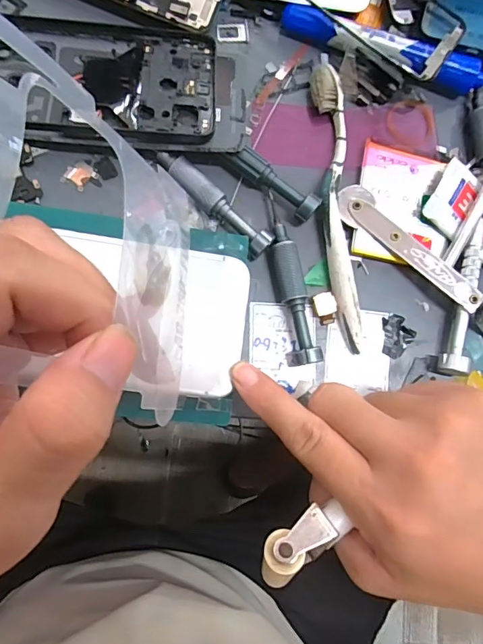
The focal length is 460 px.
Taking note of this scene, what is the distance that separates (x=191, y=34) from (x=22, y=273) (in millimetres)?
233

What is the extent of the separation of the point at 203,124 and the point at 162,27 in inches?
2.84

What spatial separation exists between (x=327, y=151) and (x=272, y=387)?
16.2 centimetres

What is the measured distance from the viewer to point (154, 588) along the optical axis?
0.337m

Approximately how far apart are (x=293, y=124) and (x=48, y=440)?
25.7 cm

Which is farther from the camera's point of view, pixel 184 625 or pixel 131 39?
pixel 184 625

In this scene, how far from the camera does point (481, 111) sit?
0.999 ft

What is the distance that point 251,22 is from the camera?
0.987ft

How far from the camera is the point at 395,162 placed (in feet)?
0.974

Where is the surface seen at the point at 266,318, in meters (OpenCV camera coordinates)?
(0.015, -0.002, 0.278)

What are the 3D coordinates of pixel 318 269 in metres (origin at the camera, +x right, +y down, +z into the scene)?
(0.048, -0.033, 0.286)

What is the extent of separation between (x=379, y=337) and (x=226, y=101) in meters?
0.171

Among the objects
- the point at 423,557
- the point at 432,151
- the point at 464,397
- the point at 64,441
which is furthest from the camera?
the point at 432,151

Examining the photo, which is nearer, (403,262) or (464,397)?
(464,397)

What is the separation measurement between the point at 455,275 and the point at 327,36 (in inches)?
6.78

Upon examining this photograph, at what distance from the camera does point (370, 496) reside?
192 mm

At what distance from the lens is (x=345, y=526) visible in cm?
21.0

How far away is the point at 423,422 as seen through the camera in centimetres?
20.0

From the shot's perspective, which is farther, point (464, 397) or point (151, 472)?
point (151, 472)

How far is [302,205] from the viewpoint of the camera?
273 millimetres

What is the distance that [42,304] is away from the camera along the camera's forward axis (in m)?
0.124

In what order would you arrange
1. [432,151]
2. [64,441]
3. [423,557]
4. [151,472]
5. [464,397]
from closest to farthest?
[64,441]
[423,557]
[464,397]
[432,151]
[151,472]

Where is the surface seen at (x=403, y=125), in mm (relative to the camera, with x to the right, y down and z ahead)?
(107, -130, 307)
